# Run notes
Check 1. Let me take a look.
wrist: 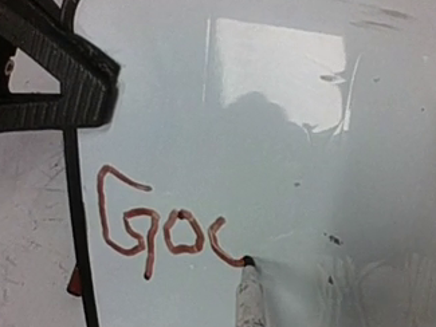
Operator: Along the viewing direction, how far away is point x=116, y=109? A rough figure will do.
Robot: Estimated at 14 centimeters.
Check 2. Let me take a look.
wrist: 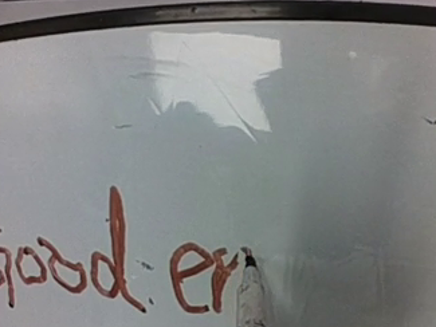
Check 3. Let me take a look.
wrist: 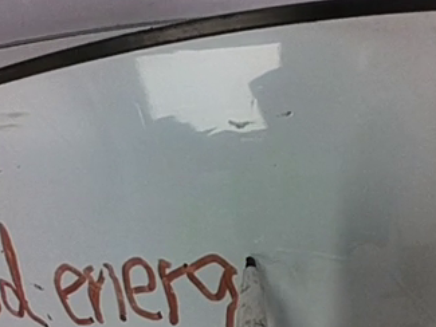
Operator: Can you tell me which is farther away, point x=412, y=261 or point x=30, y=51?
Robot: I think point x=30, y=51.
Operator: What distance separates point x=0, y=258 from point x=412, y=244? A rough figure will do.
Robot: Around 15 centimeters.
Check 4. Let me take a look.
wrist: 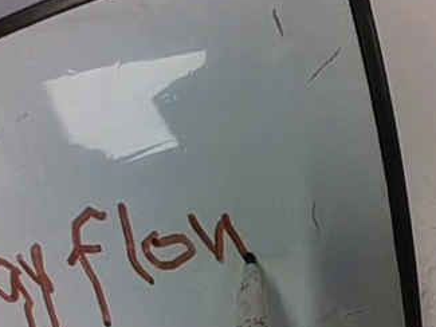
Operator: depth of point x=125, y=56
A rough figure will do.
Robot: Its depth is about 13 centimeters.
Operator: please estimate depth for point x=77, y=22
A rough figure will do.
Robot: It's 13 centimeters away.
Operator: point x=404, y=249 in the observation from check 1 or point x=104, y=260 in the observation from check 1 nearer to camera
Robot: Looks like point x=404, y=249 in the observation from check 1.
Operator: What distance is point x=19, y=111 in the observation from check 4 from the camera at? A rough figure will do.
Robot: Approximately 13 centimeters.
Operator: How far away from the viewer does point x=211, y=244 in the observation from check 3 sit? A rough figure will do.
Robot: The depth is 15 centimeters.
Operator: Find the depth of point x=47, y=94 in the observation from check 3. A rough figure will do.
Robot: Estimated at 15 centimeters.
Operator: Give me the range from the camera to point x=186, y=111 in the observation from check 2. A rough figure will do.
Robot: Its depth is about 14 centimeters.
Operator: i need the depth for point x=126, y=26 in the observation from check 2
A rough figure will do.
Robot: Point x=126, y=26 in the observation from check 2 sits about 13 centimeters away.
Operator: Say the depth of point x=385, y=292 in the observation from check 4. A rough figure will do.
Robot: That's 14 centimeters.
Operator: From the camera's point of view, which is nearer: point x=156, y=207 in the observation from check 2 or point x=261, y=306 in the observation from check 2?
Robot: The nearer one is point x=261, y=306 in the observation from check 2.
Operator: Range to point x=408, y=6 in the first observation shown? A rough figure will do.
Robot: Point x=408, y=6 in the first observation shown sits about 11 centimeters away.
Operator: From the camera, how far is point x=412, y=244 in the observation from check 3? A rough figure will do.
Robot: Roughly 13 centimeters from the viewpoint.
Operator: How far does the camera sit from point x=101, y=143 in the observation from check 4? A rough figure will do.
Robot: I'd estimate 13 centimeters.
